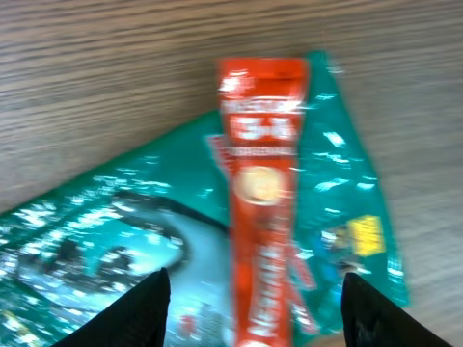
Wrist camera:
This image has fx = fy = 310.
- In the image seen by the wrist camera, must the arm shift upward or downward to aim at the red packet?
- Up
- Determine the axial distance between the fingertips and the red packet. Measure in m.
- Approx. 0.055 m
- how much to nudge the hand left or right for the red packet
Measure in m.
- Right: 0.003 m
